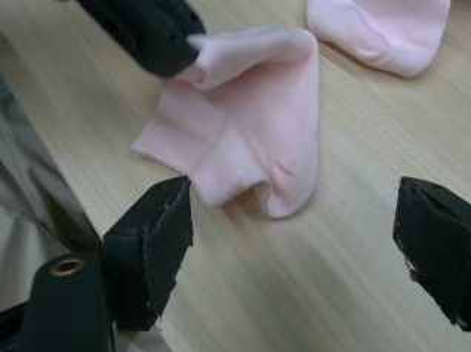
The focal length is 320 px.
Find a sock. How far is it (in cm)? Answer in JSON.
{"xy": [255, 124], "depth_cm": 15.6}
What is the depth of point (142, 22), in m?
0.11
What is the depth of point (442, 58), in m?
0.18
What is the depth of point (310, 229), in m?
0.14
